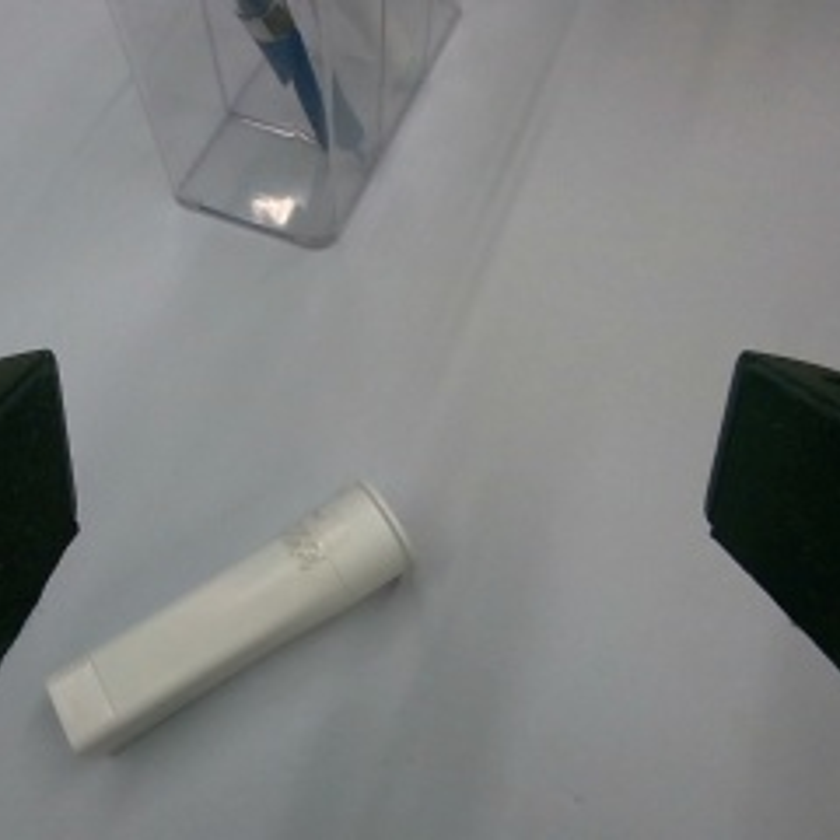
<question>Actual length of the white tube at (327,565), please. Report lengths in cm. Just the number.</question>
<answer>8.7</answer>
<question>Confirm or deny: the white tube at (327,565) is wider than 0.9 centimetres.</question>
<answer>yep</answer>
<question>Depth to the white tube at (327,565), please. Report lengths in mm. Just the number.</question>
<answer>176</answer>
